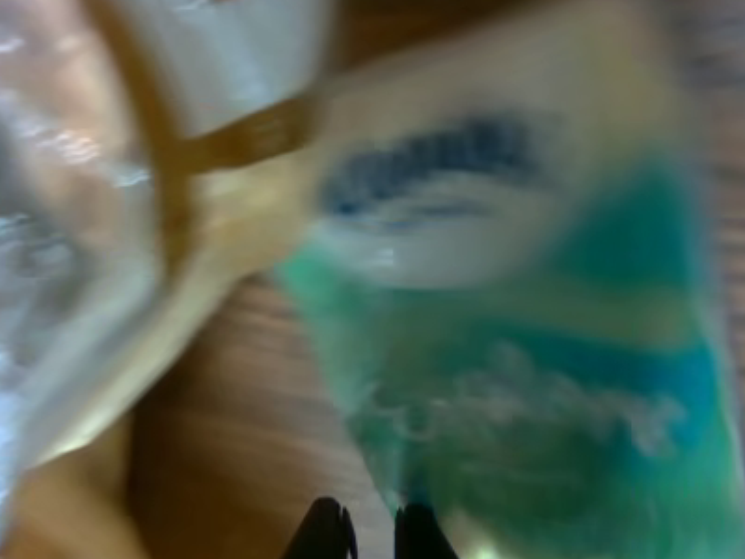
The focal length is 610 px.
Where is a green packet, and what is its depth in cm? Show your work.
Position in the image: (498, 278)
Edge pixels: (314, 341), (714, 281)
Span in the image = sqrt((714 - 314)^2 + (341 - 281)^2) = 404 px
Real span: about 6.9 cm
Depth = focal length * real span / span in the image = 610 * 6.9 / 404 = 10.4 cm
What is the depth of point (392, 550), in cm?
13.4
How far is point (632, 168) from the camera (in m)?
0.089
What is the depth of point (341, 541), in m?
0.079
